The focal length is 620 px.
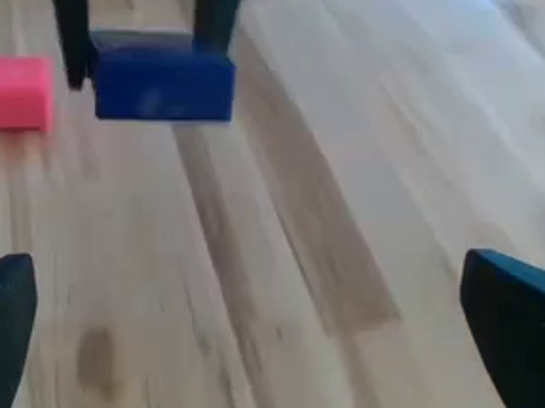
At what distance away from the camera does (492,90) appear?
470mm

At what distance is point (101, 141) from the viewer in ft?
1.167

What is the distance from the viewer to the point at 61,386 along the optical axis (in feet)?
0.868

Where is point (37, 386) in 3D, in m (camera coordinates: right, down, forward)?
(-0.103, 0.079, 0.262)

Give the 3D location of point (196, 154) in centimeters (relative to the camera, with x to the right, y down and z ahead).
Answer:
(-4.6, -3.0, 36.6)

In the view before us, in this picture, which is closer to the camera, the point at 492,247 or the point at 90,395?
the point at 90,395

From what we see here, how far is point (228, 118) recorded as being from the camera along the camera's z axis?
156 millimetres

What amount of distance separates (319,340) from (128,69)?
0.654ft

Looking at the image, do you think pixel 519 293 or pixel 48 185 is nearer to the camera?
pixel 519 293

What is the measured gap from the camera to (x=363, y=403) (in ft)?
0.962

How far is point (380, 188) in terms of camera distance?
0.382 meters

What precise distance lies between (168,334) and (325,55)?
0.823ft

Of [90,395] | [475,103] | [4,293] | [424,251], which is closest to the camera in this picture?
[4,293]

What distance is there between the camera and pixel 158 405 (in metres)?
0.270

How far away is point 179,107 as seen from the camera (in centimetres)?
15.1

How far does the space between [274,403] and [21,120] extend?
207 millimetres

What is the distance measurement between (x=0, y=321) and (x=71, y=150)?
275mm

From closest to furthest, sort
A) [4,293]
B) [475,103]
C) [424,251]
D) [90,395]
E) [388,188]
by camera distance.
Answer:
[4,293] → [90,395] → [424,251] → [388,188] → [475,103]

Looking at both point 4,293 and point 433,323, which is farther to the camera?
point 433,323

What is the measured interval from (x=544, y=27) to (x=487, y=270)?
50.6 cm

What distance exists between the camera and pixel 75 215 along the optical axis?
1.052 feet

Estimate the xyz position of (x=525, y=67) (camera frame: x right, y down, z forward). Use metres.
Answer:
(0.195, -0.107, 0.497)

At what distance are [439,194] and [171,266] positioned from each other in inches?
6.85
